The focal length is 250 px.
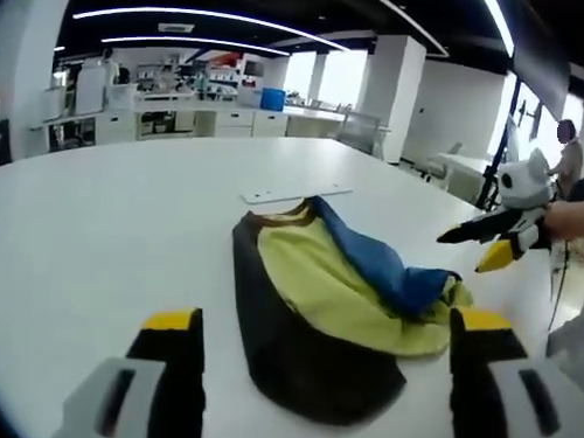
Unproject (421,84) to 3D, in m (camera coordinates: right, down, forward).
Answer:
(2.764, -2.967, 4.274)

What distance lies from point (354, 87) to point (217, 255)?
5.847 metres

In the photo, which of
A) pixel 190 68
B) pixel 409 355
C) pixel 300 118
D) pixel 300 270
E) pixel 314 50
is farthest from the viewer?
pixel 314 50

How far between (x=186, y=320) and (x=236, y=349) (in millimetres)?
147

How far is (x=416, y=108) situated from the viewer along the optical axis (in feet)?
14.800

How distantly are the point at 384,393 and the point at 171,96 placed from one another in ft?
16.910

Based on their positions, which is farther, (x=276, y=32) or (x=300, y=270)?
(x=276, y=32)

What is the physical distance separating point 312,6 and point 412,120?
3262 millimetres

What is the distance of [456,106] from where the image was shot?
12.424ft

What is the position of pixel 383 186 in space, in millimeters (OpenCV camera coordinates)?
(280, -100, 714)

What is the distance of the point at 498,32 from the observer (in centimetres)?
178.5

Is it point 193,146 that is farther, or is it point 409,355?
point 193,146

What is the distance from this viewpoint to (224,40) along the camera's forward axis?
5.205 metres

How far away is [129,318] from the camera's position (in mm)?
209

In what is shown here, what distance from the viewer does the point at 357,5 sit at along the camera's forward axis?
274.3 cm

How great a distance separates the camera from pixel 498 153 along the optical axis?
2.445 feet

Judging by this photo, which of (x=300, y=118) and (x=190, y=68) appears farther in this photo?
(x=190, y=68)

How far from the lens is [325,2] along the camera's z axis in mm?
2942

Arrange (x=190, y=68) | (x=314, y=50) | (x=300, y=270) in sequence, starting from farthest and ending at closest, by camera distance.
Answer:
(x=314, y=50), (x=190, y=68), (x=300, y=270)

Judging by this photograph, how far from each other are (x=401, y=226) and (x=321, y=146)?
0.683m

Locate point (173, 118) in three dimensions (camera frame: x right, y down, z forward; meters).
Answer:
(-2.370, -1.889, 4.111)

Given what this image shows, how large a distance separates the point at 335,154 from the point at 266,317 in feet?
2.790

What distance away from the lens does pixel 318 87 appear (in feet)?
19.354
